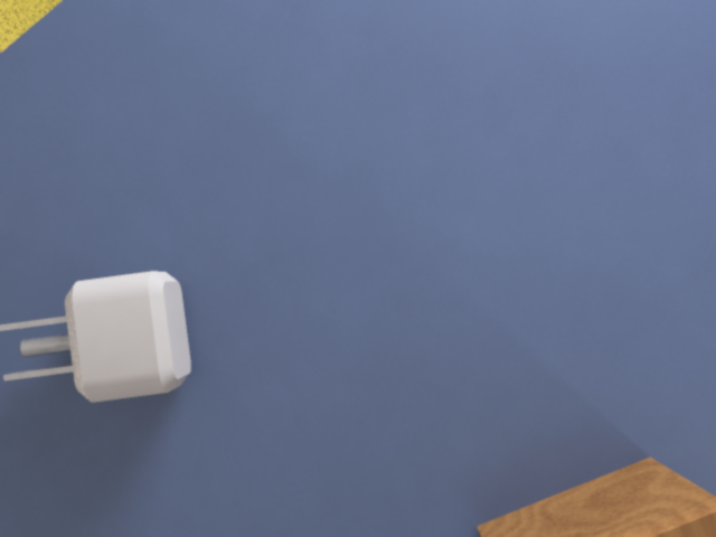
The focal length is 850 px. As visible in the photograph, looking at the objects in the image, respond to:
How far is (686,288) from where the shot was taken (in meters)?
0.24

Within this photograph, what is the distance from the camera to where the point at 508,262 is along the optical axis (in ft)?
0.78

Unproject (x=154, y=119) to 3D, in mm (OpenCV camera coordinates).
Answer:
(-57, -42, 238)

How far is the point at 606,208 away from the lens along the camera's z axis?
0.24m

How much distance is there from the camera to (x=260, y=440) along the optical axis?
0.776 ft

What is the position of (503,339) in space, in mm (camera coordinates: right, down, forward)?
(41, 20, 236)

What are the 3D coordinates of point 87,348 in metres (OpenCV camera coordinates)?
(-0.067, 0.020, 0.210)

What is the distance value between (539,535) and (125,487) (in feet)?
0.37

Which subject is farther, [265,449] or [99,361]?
[265,449]

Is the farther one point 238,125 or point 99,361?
point 238,125

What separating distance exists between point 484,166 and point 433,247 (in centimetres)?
2.7

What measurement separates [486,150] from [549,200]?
2.3 cm

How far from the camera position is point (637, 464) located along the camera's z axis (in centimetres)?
23.3

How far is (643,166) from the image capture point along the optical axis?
0.777 ft

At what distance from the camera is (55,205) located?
0.24 m

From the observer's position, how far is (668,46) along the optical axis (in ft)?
0.78

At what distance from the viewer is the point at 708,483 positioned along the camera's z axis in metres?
0.23

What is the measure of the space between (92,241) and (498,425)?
0.12 meters

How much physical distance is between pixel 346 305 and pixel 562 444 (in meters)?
0.07

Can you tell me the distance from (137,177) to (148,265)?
0.03 metres

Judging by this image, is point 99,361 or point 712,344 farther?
point 712,344
